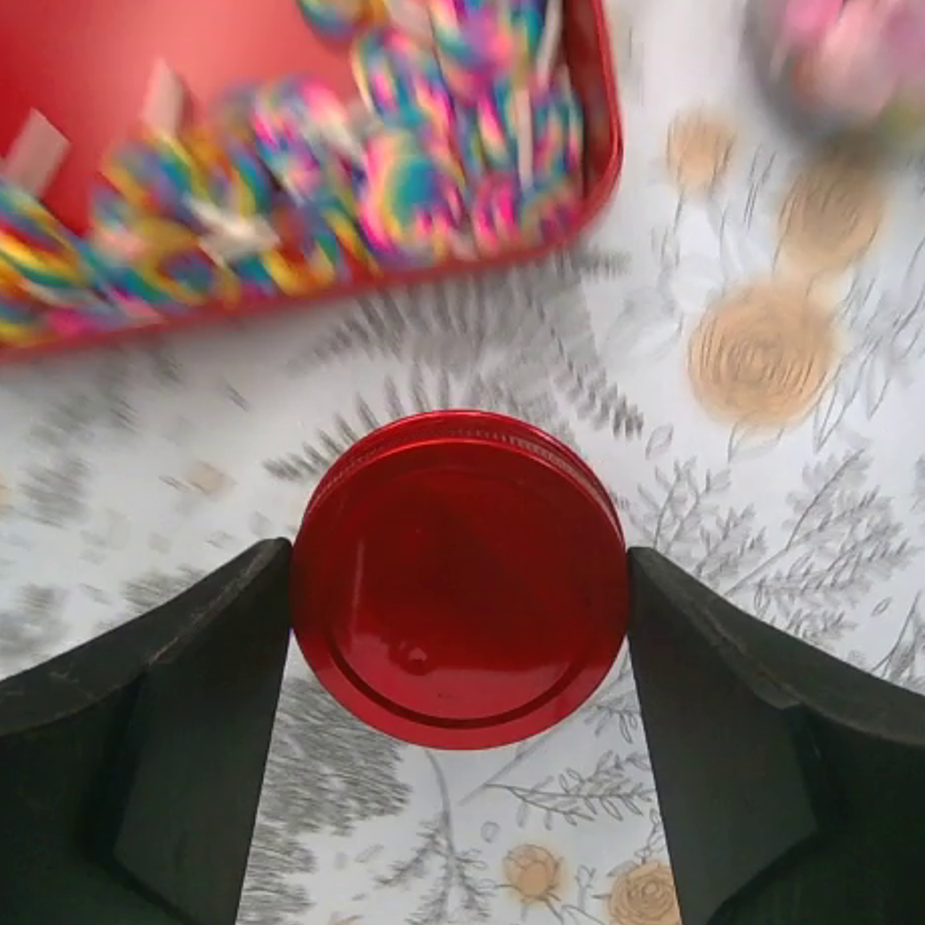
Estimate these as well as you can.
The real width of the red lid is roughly 6.0 centimeters.
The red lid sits 14.1 centimeters from the camera.
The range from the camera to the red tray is 19.8 centimeters.
